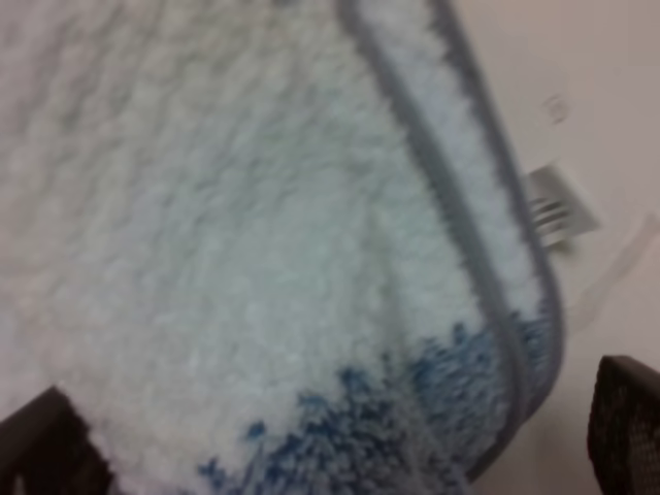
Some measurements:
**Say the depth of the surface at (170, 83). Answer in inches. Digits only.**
4.1

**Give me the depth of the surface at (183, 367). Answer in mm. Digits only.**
104

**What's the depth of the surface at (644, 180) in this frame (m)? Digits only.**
0.179

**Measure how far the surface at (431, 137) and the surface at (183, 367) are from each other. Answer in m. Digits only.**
0.083

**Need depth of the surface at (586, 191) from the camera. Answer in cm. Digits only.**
17.7

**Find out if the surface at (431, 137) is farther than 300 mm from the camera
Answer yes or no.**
no

